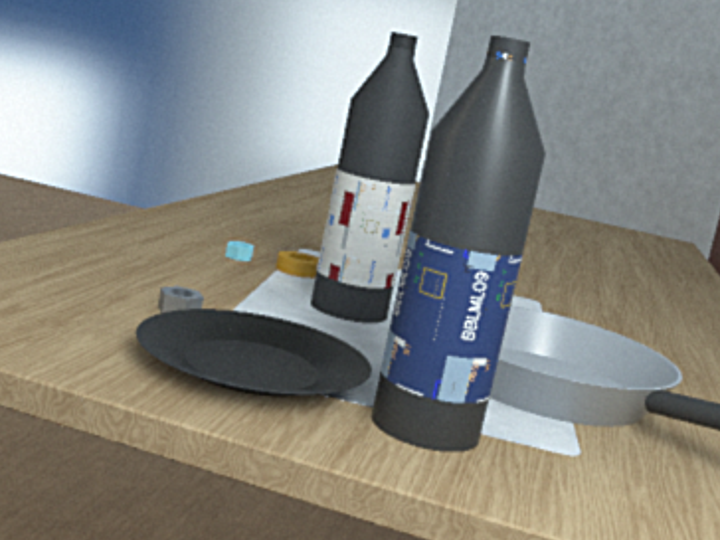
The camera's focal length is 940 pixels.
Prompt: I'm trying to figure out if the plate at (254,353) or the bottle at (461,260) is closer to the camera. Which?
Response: The bottle.

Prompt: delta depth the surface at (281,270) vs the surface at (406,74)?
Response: 0.190 meters.

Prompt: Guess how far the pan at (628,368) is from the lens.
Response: 0.983 meters.

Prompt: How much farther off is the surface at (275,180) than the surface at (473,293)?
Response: 1.252 meters.

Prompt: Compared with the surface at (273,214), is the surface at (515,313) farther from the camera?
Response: Nope.

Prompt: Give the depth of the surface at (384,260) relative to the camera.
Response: 1.014 meters.

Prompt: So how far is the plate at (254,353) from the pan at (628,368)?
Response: 0.396 meters.

